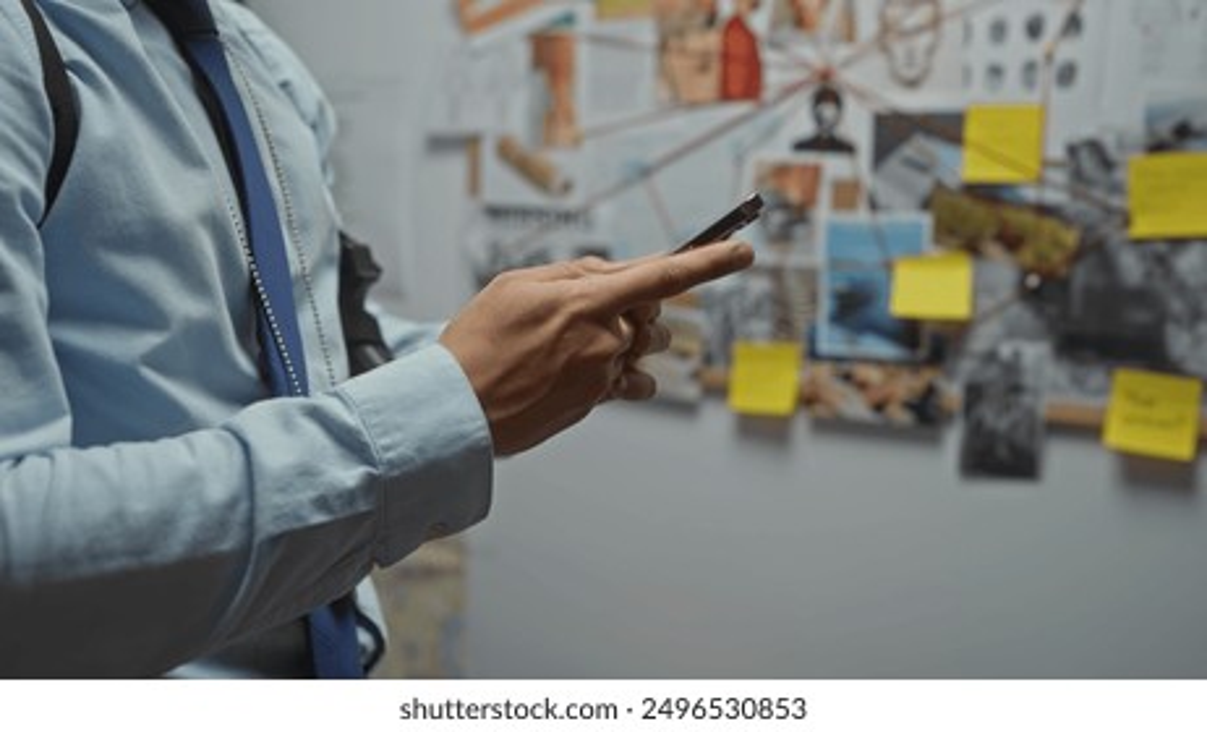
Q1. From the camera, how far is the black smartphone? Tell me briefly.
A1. About 3.2 feet.

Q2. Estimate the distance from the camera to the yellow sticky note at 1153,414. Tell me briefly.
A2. It's roughly 4.6 feet from the lens.

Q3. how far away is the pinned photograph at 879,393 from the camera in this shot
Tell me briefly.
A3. About 4.9 feet from the camera.

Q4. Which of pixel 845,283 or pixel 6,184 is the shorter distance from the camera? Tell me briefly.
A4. Pixel 6,184 is closer.

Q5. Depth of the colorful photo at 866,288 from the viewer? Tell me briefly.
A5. Depth: 4.9 feet.

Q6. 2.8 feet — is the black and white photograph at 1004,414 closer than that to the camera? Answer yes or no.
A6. No.

